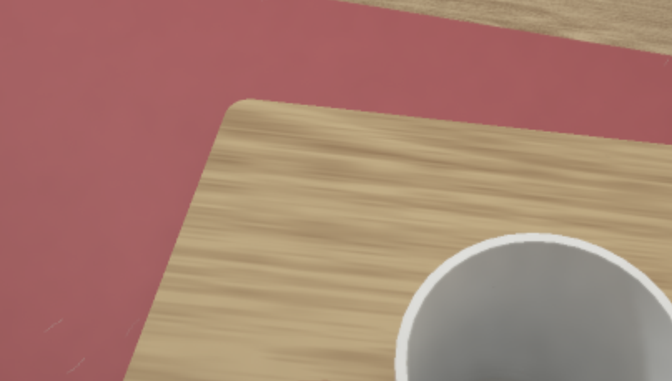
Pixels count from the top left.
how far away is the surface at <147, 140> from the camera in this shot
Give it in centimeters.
39.8 cm

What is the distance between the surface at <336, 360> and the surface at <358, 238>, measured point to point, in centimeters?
6.4 cm

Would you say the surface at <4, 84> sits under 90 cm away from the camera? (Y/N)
Y

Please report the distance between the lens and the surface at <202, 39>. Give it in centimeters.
44.6 cm

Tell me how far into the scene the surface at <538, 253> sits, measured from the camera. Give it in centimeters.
21.4 cm

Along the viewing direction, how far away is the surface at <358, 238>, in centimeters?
34.6 cm

